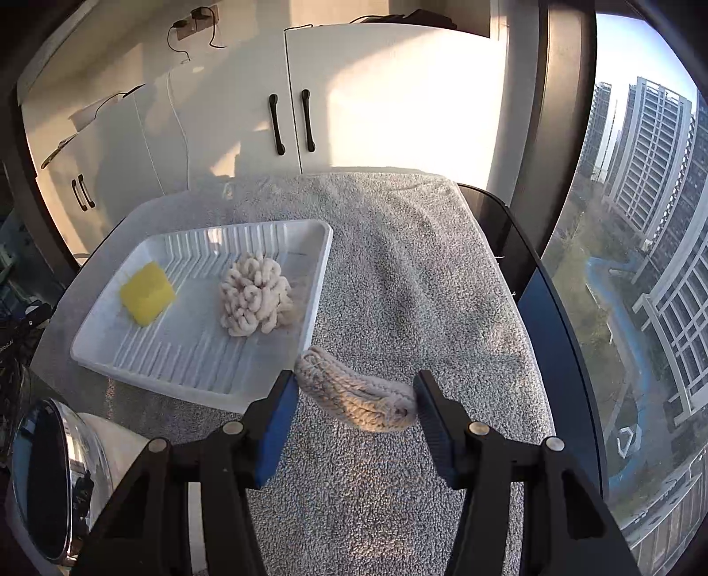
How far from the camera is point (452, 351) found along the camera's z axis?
19.7 centimetres

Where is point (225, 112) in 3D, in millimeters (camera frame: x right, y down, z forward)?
(-256, -385, 389)

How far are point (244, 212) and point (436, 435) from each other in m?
0.375

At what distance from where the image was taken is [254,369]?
19.1 centimetres

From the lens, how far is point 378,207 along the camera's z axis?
335 mm

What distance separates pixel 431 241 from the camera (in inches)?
11.19

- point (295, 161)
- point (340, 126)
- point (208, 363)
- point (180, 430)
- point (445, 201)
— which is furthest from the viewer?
point (295, 161)

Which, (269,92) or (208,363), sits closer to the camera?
(208,363)

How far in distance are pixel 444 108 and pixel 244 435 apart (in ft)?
1.792

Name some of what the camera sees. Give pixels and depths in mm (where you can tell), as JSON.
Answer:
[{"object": "window", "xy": [642, 222]}, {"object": "white ribbed tray", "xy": [111, 350]}, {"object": "grey towel", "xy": [421, 275], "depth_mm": 251}, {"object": "yellow sponge", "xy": [147, 293], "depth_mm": 216}, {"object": "round chrome mirror", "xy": [49, 479]}]

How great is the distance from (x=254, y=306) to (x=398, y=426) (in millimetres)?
132

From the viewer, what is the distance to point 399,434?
0.158 m

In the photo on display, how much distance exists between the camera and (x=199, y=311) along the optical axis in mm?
231

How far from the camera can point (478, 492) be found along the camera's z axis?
0.156 feet

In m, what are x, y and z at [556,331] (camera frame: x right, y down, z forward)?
(0.194, 0.023, 0.209)

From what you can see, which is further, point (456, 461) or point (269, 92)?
point (269, 92)

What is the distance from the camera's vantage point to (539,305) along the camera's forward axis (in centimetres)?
23.1

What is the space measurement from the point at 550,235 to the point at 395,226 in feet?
1.366
